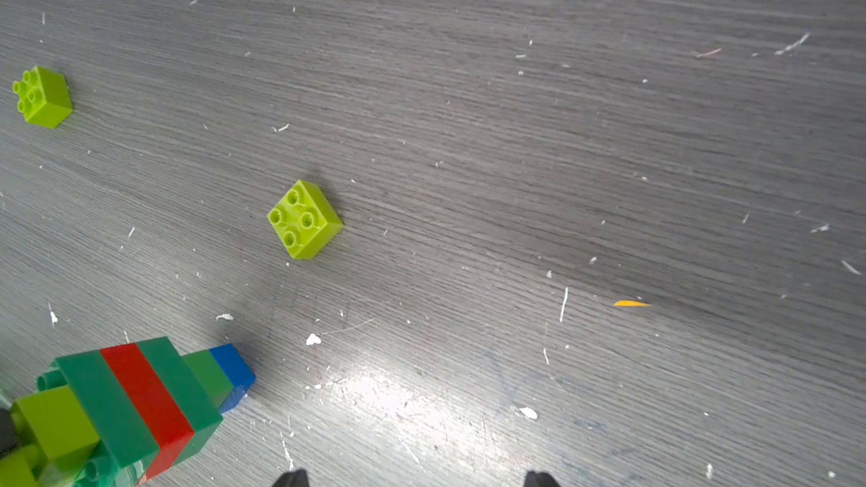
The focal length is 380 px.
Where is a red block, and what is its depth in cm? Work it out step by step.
Pixel: (153, 402)
Edge pixels: (132, 343), (169, 466)
Apparent span = sqrt((169 - 132)^2 + (466 - 343)^2) = 128 px
Real span ≈ 6.7 cm
Depth = focal length * real span / apparent span = 380 * 6.7 / 128 = 19.9 cm
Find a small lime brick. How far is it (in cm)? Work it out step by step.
Pixel: (305, 222)
Edge pixels: (279, 236), (329, 203)
Apparent span = sqrt((329 - 279)^2 + (236 - 203)^2) = 60 px
Real span ≈ 3.5 cm
Depth = focal length * real span / apparent span = 380 * 3.5 / 60 = 22.2 cm
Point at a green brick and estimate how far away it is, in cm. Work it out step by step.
Pixel: (216, 385)
Edge pixels: (195, 353), (225, 399)
Apparent span = sqrt((225 - 195)^2 + (399 - 353)^2) = 55 px
Real span ≈ 3.4 cm
Depth = focal length * real span / apparent span = 380 * 3.4 / 55 = 23.5 cm
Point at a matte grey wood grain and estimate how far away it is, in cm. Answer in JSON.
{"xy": [608, 166], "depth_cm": 18.4}
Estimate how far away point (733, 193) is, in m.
0.17
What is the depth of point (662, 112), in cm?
17.5
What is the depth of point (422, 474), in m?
0.22
